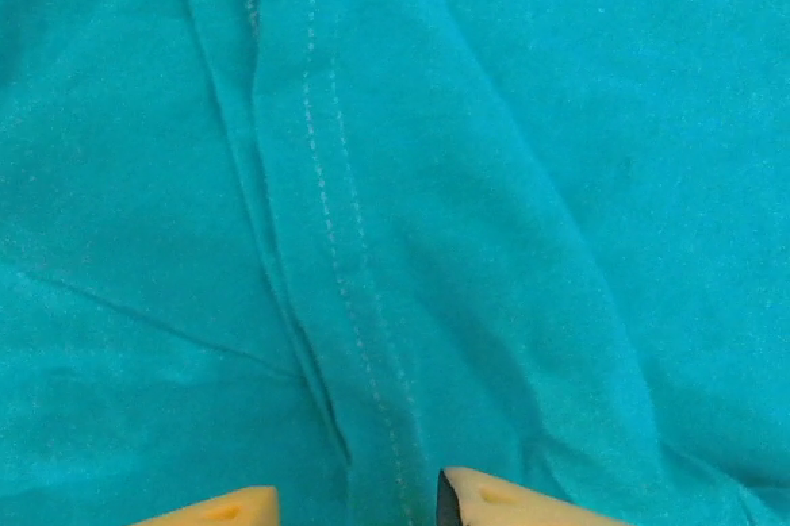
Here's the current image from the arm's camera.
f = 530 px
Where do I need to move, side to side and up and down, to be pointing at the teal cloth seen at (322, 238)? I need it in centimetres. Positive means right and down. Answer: (-0.8, -3.5)
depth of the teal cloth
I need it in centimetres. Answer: 11.1
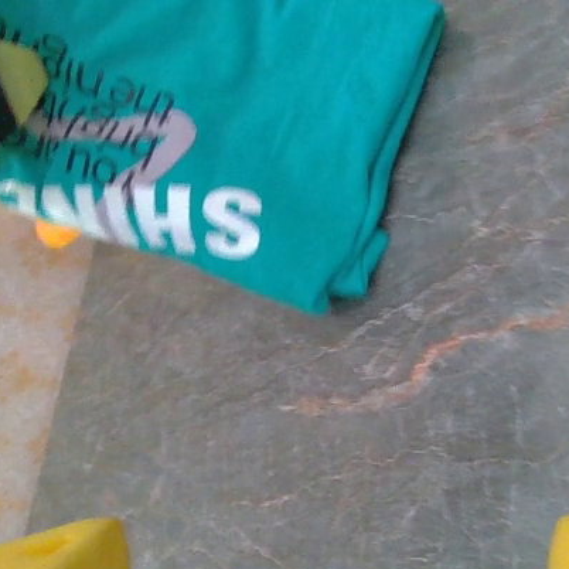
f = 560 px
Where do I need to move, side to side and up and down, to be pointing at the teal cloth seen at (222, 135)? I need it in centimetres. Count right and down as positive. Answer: (-5.6, -4.3)
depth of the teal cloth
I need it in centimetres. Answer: 26.7
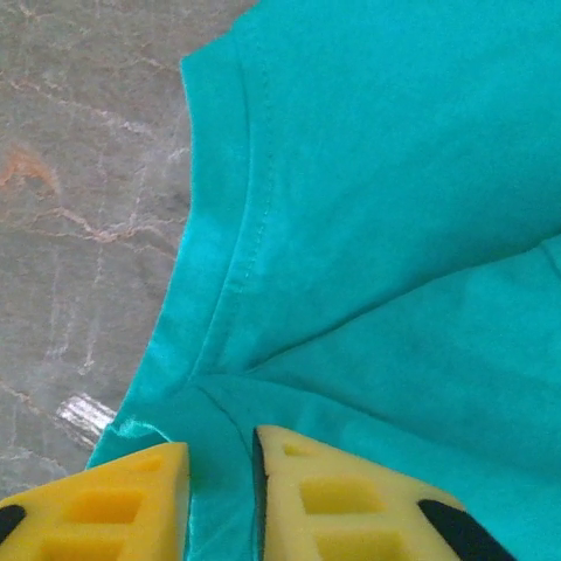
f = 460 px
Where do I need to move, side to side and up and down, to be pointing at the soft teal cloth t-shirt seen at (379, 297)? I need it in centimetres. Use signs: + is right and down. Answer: (+4.2, -1.5)
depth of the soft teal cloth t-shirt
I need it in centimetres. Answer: 12.1
